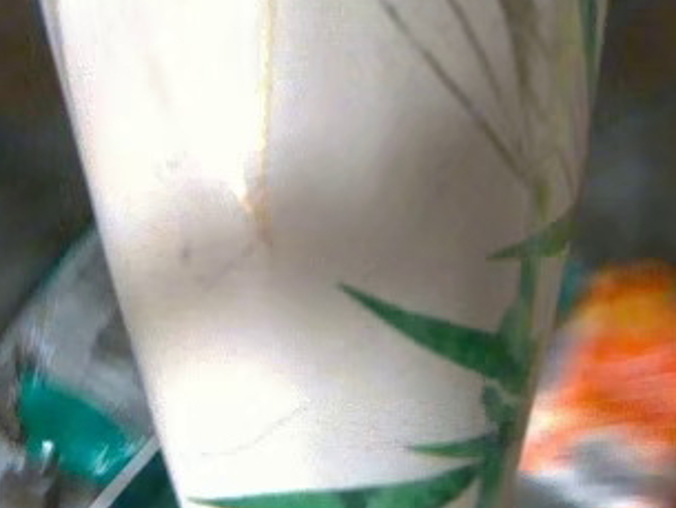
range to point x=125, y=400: 233 mm
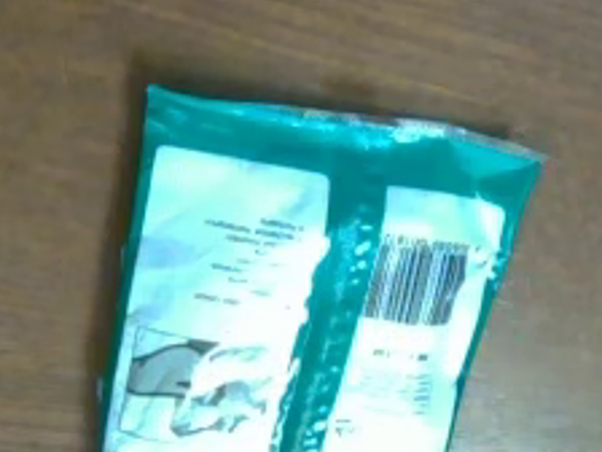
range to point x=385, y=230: 306 mm
